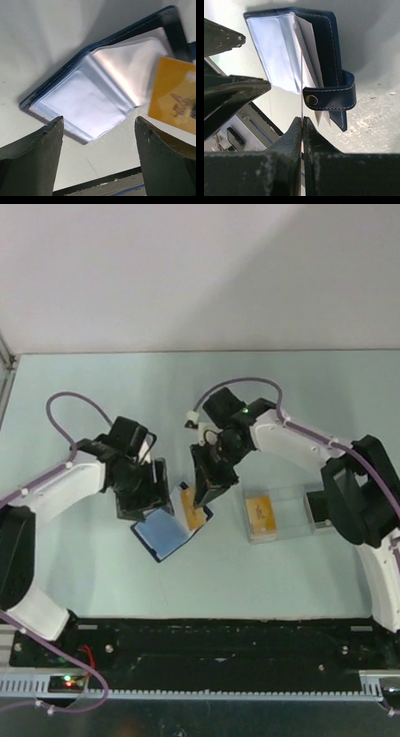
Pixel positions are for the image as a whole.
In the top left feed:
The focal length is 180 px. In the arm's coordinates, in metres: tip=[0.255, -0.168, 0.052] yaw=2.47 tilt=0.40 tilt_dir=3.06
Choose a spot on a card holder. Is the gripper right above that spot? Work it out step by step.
Card holder: pixel (101, 81)
Going straight down, the gripper lands at: (85, 93)
Offset right in the image ~ 0.017 m
Offset up in the image ~ 0.012 m
Image right, in the arm's axes = (cos(yaw), sin(yaw)) = (cos(2.47), sin(2.47)) = (-0.783, 0.622)
Image up, in the arm's axes = (-sin(yaw), cos(yaw)) = (-0.622, -0.783)
Move = offset right * image right + offset up * image up = 0.017 * (-0.783, 0.622) + 0.012 * (-0.622, -0.783) = (-0.021, 0.001) m
Goal = tip + move = (0.255, -0.168) + (-0.021, 0.001) = (0.234, -0.167) m
Length of the move = sqrt((-0.021)**2 + 0.001**2) = 0.021 m
Lined up (within 0.02 m)? 0.021 >= 0.02, so no
